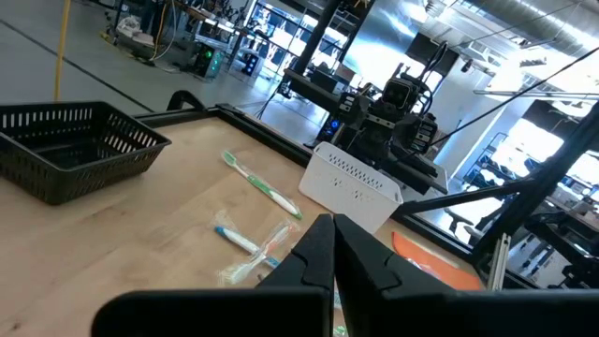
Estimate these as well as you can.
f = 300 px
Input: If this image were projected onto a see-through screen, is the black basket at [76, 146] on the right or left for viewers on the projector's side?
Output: left
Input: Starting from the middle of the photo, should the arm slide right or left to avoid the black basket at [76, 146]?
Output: right
